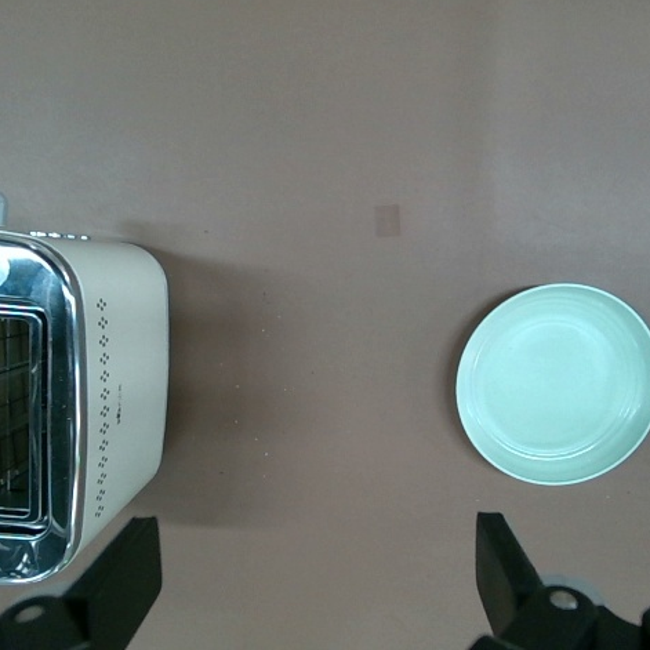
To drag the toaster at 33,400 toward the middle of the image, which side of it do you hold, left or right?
Right.

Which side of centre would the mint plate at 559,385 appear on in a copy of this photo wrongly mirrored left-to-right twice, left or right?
Right.

